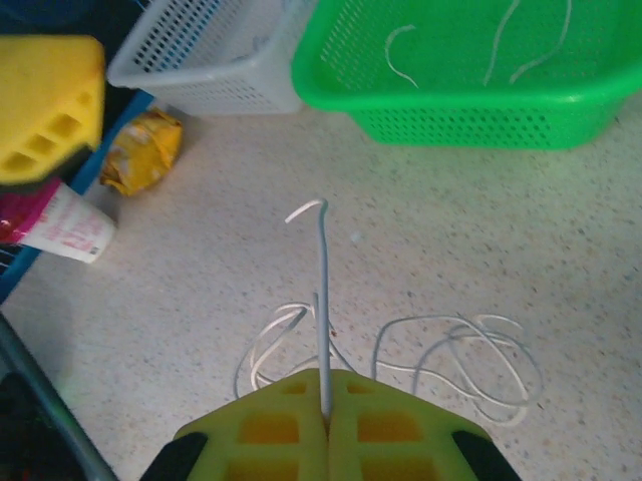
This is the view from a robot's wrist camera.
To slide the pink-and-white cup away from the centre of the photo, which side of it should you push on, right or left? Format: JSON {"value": "right"}
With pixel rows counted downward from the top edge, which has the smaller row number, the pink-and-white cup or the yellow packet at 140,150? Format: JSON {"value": "the yellow packet"}
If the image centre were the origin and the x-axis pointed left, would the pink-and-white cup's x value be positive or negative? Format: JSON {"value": "positive"}
